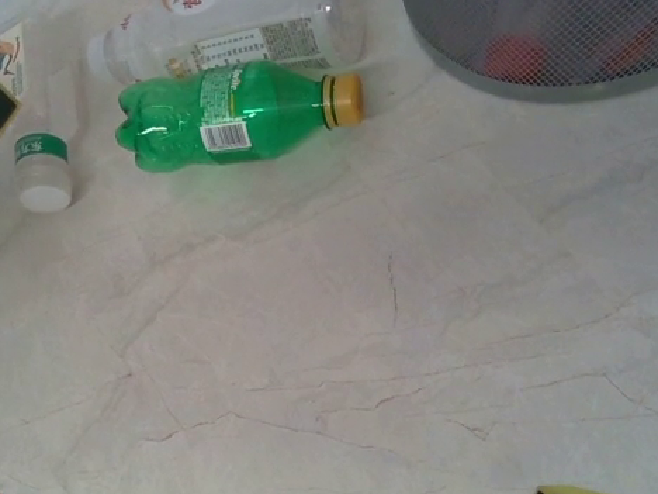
The yellow cap near x=343, y=92 — how wide is it in reality? Roughly is fine. Tell me briefly. -> Close to 2 centimeters.
How much jaw opening does the green bottle require? Roughly is fine. Answer in a sentence. -> I'd estimate 6 centimeters.
How far into the scene is the yellow cap near x=343, y=92, counting from the camera? Roughly is fine. Tell me briefly. -> About 32 centimeters.
Work out how far the green bottle is from the camera's viewpoint. Roughly is fine. Answer in a sentence. -> Its depth is about 33 centimeters.
